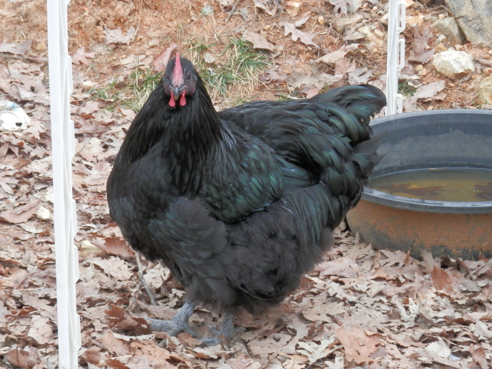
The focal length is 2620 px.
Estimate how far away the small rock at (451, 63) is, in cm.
518.9
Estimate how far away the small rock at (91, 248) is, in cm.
435.1
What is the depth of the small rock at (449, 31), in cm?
538.0
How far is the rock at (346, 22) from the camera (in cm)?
539.4
